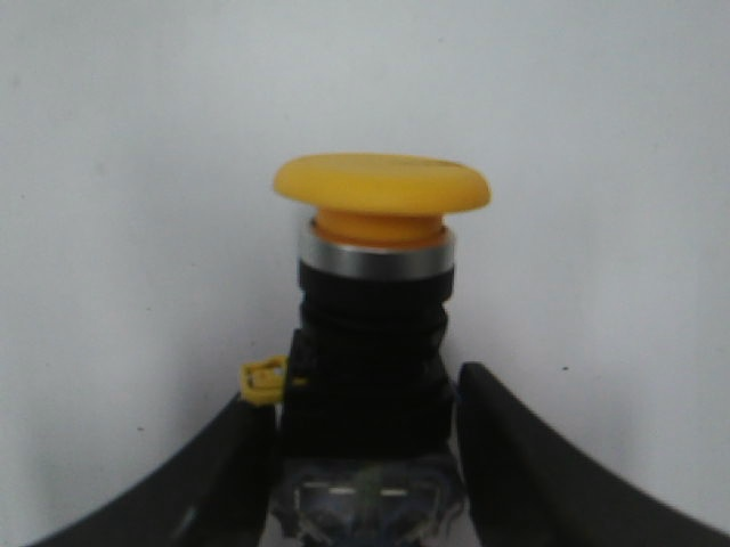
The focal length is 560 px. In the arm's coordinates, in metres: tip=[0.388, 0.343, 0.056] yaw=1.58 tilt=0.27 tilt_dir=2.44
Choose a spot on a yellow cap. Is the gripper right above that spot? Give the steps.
Yellow cap: at (381, 199)
Where the gripper would land: (375, 414)
Gap right in the image ≈ -0.002 m
Gap up in the image ≈ 0.045 m
Image right, in the arm's axes = (cos(yaw), sin(yaw)) = (cos(1.58), sin(1.58)) = (-0.009, 1.000)
Image up, in the arm's axes = (-sin(yaw), cos(yaw)) = (-1.000, -0.009)
Move = gap right × image right + gap up × image up = -0.002 × (-0.009, 1.000) + 0.045 × (-1.000, -0.009) = (-0.045, -0.002) m
New position = tip + move = (0.388, 0.343) + (-0.045, -0.002) = (0.343, 0.341) m
Length of the move = √((-0.045)² + (-0.002)²) = 0.045 m
Lined up (within 0.02 m)? 0.045 ≥ 0.02, so no
